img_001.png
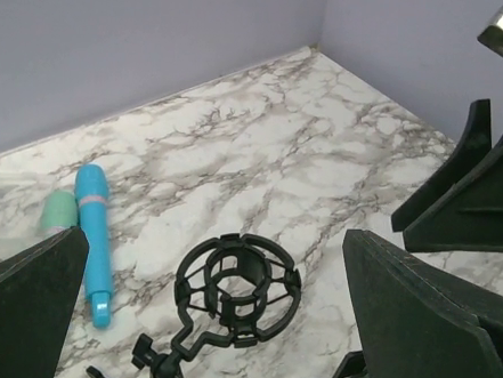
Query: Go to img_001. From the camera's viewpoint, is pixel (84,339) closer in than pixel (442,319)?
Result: No.
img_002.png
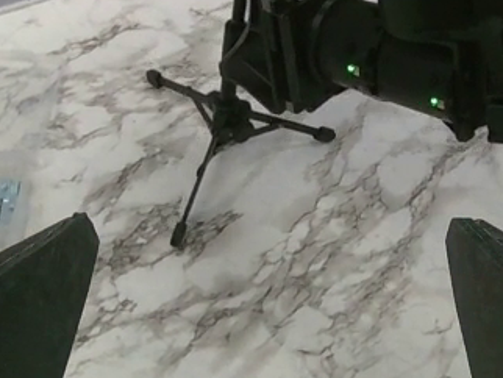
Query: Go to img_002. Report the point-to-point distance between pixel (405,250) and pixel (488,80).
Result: 28.0 cm.
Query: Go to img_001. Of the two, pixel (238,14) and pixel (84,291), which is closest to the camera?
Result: Pixel (84,291).
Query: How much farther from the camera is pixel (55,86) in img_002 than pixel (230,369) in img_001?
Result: 12.6 cm.
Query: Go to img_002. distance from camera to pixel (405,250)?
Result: 56.4 cm.
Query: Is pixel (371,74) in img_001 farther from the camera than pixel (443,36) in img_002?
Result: Yes.
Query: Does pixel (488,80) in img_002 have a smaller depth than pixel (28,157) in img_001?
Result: Yes.
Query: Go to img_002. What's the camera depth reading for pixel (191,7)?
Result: 69.2 cm.
